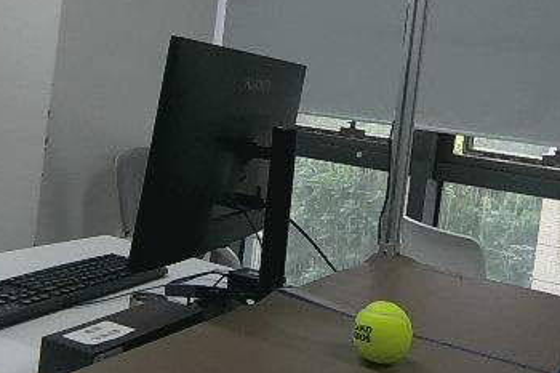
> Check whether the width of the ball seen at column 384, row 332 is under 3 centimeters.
No
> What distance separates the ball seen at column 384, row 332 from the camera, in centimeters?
Approximately 83.3 centimeters
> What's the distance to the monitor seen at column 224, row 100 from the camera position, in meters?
Approximately 1.113 meters
